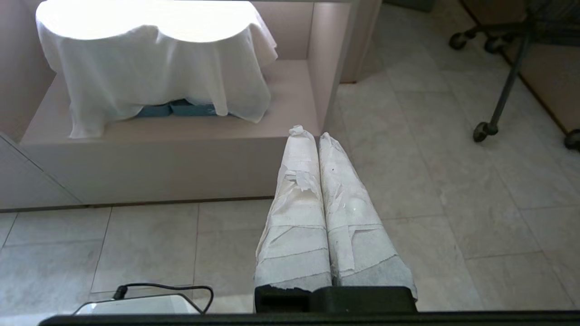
depth to the point at [95, 148] (m) = 0.817
point-to-point distance the point at [170, 208]–the point at [45, 241] (m) = 0.429
estimated depth of the point at [170, 208] (m) = 1.132
